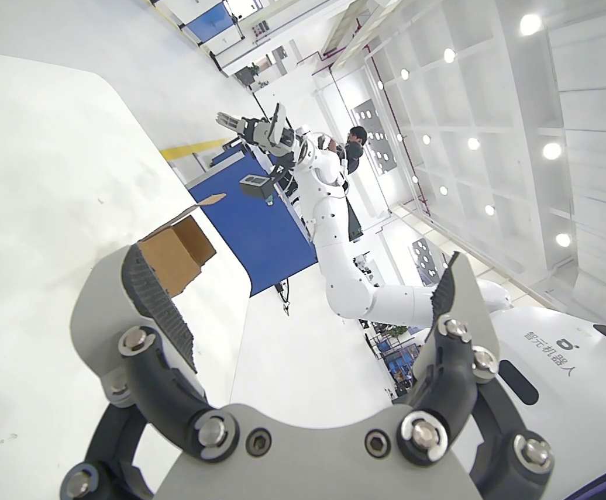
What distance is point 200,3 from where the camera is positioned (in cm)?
410.0

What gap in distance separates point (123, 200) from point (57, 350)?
275 mm

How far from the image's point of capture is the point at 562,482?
264mm

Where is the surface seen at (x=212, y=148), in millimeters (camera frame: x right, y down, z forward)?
(-1135, -1279, 3540)

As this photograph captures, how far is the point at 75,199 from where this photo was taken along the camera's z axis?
1.242ft

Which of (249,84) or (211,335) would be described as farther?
(249,84)

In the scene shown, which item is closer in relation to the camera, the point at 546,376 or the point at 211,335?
the point at 546,376

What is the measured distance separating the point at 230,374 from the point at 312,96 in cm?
661.1

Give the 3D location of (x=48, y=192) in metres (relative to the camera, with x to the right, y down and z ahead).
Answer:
(-0.315, -0.071, 0.343)

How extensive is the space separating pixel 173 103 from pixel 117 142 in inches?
121.16

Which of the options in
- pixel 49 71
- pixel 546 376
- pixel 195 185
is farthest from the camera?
pixel 195 185

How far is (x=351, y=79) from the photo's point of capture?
598.5 cm

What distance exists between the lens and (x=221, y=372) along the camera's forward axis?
49.3 cm

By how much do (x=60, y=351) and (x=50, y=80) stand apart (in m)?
0.429

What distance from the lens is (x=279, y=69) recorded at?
5.938 m

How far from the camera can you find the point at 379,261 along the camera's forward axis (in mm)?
6310

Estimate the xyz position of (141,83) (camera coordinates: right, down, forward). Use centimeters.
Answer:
(-148.4, -152.6, 253.9)

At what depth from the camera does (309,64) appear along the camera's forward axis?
5.906m

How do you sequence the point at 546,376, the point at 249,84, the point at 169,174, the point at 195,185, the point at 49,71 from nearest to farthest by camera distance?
the point at 546,376, the point at 49,71, the point at 169,174, the point at 195,185, the point at 249,84

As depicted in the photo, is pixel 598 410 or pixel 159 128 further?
pixel 159 128

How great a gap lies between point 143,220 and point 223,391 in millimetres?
324

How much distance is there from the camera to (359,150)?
2541mm

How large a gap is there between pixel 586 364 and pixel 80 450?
55.1cm
